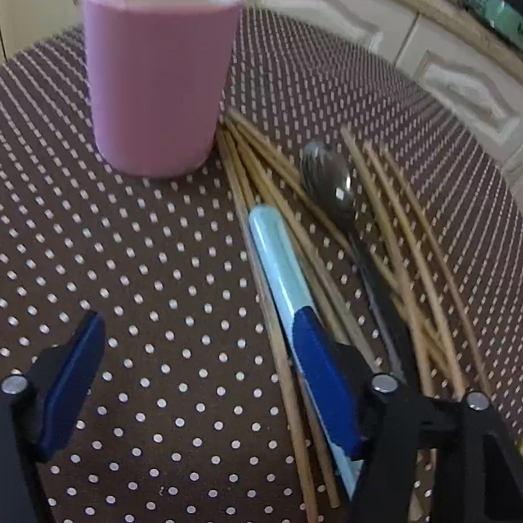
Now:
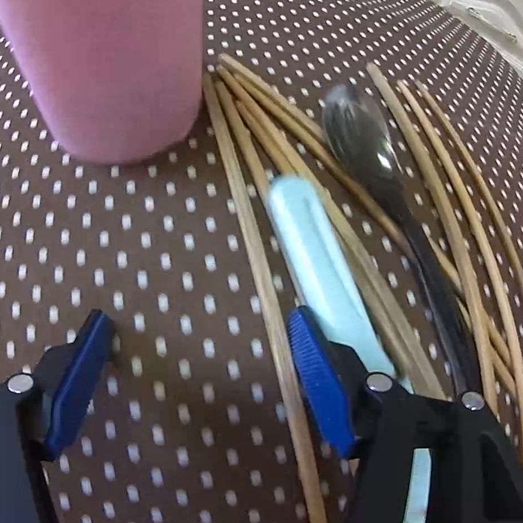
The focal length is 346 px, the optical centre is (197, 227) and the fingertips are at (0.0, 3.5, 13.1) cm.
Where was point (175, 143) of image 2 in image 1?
[192, 170]
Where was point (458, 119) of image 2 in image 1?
[411, 175]
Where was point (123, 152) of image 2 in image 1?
[153, 171]
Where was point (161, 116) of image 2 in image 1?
[187, 147]
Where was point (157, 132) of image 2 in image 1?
[182, 159]
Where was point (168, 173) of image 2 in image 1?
[186, 189]
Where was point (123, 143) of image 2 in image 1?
[155, 164]
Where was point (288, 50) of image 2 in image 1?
[280, 109]
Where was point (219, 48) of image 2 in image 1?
[228, 103]
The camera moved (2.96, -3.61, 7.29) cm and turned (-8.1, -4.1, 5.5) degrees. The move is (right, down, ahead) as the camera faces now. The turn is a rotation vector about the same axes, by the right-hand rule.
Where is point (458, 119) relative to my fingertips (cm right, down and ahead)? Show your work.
Same point in image 1: (411, 175)
Lens distortion: too large to triangulate
Estimated depth ≈ 17.8 cm
Right of the camera ≈ 17.8 cm
Down from the camera ≈ -7.4 cm
Offset = (right, down, depth) - fingertips = (17.8, -7.4, 17.8) - (0.0, 3.5, 13.1) = (17.8, -10.9, 4.7) cm
Would the fingertips close on that exact spot? no
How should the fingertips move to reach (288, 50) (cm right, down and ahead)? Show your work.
Same point in image 1: (280, 109)
Lens distortion: too large to triangulate
Estimated depth ≈ 19.4 cm
Right of the camera ≈ 5.8 cm
Down from the camera ≈ -11.2 cm
Offset = (right, down, depth) - fingertips = (5.8, -11.2, 19.4) - (0.0, 3.5, 13.1) = (5.8, -14.7, 6.3) cm
Would the fingertips close on that exact spot? no
